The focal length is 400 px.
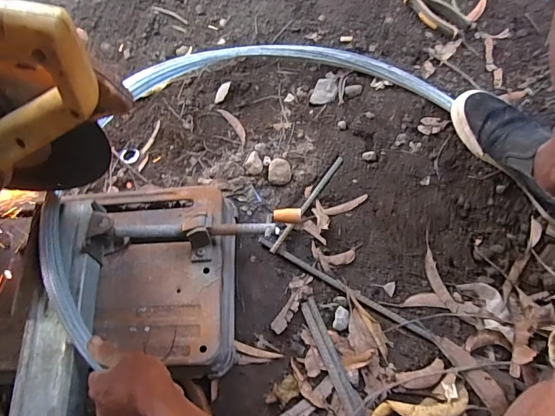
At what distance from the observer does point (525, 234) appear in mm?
633

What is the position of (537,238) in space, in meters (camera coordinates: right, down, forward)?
(0.395, 0.046, 0.632)

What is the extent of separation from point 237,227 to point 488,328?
0.38 meters

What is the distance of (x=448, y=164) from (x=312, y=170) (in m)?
0.23

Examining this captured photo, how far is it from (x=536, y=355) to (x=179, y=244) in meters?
0.51

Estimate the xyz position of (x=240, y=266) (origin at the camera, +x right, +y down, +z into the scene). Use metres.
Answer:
(-0.060, 0.094, 0.647)

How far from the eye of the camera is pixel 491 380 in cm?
54.6

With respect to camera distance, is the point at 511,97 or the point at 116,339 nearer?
the point at 116,339

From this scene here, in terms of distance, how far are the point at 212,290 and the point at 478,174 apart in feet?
1.53

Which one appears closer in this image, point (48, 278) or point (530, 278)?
point (48, 278)

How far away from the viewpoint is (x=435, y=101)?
0.72 m

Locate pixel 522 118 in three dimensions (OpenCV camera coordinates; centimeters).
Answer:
(38.2, -14.0, 64.9)

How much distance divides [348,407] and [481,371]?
0.18 m

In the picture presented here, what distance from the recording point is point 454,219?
66.0cm

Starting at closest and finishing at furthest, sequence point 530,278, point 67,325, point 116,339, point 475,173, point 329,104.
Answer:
point 67,325 → point 116,339 → point 530,278 → point 475,173 → point 329,104

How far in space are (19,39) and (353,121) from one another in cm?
57.9

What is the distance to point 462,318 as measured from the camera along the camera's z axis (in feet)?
1.98

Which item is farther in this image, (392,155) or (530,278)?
(392,155)

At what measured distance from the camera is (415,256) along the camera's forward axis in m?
0.64

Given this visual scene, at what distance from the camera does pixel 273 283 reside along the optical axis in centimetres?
64.3

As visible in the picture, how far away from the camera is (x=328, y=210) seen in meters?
0.68

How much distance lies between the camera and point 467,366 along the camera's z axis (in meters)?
0.56

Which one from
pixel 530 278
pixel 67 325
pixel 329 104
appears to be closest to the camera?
pixel 67 325
